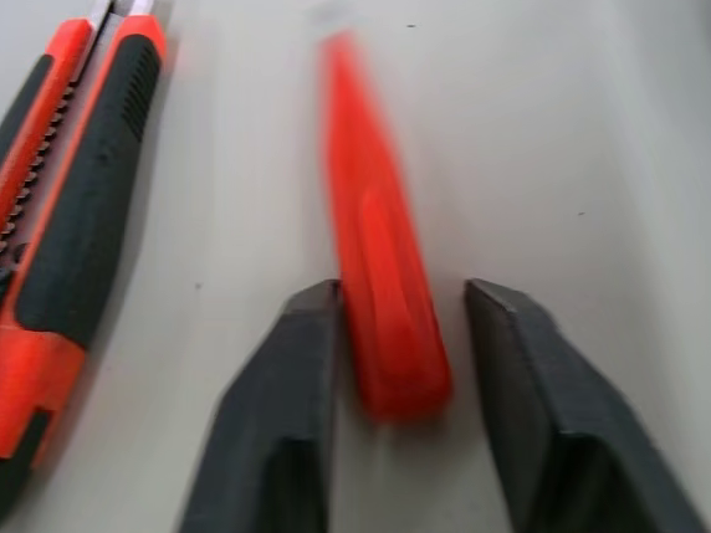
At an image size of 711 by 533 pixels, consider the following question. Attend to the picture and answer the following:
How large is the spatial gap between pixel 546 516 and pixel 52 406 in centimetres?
8.7

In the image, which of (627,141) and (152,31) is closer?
(627,141)

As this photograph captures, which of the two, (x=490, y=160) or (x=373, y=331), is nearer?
(x=373, y=331)

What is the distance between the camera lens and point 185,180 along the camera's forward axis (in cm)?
12.2

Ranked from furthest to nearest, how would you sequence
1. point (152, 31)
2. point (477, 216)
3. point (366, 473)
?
1. point (152, 31)
2. point (477, 216)
3. point (366, 473)

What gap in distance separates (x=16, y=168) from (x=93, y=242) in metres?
0.030

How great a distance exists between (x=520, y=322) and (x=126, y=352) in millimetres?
78

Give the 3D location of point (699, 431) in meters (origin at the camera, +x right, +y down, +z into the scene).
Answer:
(0.060, 0.029, 0.084)

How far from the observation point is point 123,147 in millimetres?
121

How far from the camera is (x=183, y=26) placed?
5.98 inches

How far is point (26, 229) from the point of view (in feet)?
0.353

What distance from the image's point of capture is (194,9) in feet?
0.511

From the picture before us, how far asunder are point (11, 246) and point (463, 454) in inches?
3.99

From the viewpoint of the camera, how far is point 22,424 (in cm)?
8.6

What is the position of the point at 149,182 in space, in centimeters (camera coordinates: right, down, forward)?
(-5.1, -2.1, 12.3)

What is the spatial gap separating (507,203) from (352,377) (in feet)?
0.176

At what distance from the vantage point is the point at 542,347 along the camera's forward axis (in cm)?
6.9

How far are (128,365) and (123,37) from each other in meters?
0.094

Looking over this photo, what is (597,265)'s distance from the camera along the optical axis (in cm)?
10.2

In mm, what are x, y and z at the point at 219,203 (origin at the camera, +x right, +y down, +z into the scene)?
(-32, -15, 118)

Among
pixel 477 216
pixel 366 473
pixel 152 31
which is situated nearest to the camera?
pixel 366 473

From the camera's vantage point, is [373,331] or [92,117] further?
[92,117]

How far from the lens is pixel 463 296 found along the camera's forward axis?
100 millimetres
